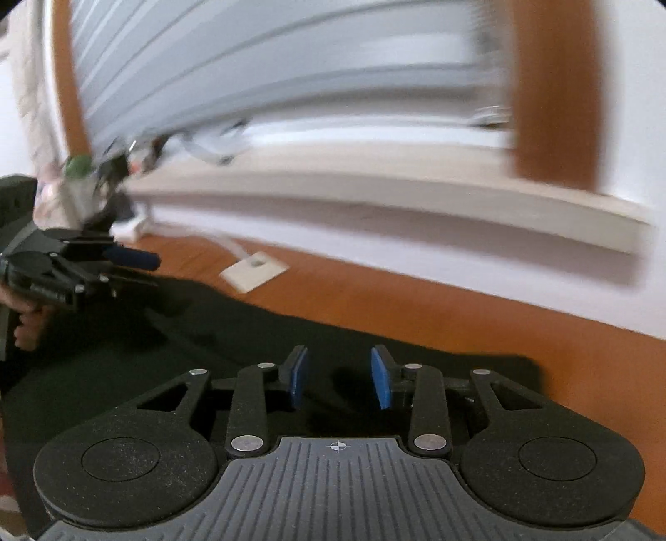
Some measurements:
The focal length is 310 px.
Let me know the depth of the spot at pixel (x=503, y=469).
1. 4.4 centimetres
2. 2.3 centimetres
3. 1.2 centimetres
1.
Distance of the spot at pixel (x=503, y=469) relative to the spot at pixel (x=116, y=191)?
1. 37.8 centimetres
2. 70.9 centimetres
2.
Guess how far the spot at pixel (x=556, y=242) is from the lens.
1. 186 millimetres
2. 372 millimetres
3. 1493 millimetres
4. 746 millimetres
1.
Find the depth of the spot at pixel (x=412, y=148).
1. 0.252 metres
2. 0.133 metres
1.
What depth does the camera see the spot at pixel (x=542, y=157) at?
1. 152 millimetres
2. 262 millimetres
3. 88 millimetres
1.
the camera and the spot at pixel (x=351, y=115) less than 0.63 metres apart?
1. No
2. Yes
2.
